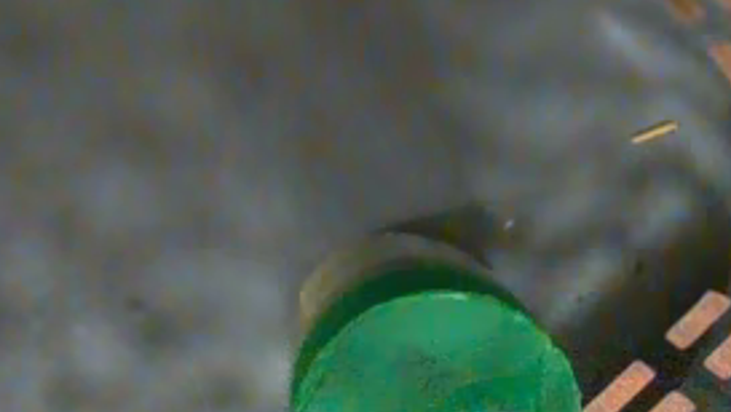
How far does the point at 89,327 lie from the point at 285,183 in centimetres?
7.5

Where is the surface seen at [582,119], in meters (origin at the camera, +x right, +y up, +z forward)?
(0.067, 0.027, 0.269)

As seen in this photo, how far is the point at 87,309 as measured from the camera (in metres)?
0.268

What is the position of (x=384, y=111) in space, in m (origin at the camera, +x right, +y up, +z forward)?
(0.006, 0.029, 0.266)

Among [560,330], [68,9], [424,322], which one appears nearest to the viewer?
[424,322]

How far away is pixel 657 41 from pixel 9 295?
211 mm

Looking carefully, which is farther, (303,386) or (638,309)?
(638,309)

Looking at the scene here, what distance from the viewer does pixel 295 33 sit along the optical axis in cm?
26.1

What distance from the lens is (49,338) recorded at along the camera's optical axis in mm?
268

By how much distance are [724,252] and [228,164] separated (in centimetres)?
15.2

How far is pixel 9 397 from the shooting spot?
0.269 m

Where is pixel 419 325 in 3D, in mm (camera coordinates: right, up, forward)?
(12, -26, 188)

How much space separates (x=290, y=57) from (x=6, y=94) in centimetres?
8.5

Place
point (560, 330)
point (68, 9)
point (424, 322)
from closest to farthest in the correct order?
1. point (424, 322)
2. point (68, 9)
3. point (560, 330)

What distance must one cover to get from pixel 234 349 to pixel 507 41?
0.416 feet

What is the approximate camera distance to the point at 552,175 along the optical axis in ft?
0.890

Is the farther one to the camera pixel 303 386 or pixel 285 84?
pixel 285 84

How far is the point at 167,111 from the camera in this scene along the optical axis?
0.262 meters

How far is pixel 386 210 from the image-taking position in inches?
10.61

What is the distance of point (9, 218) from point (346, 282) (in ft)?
0.374

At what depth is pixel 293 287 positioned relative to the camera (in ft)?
0.887

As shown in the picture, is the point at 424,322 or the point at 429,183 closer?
the point at 424,322

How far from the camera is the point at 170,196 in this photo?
0.265 m
